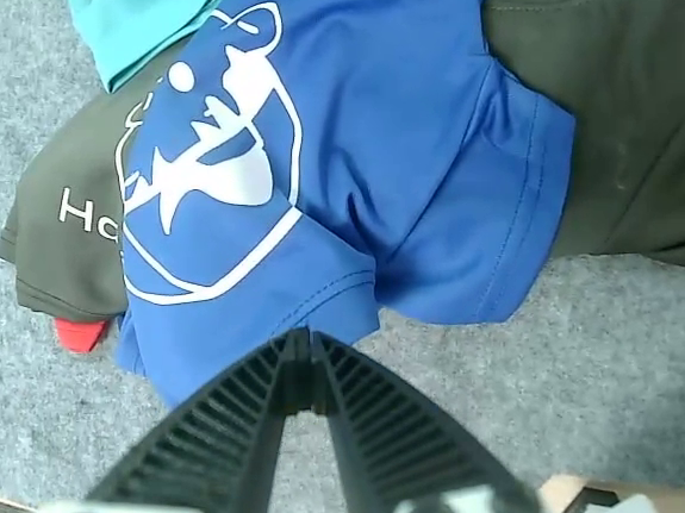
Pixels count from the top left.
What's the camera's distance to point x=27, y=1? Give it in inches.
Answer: I'd estimate 13.3 inches.
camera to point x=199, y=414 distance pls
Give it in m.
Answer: I'd estimate 0.100 meters.
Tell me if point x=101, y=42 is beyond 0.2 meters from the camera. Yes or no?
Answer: Yes
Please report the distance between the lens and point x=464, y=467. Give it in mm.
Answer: 85 millimeters or so.
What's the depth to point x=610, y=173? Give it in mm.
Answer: Close to 227 millimeters.
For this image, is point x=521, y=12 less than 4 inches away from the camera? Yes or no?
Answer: No
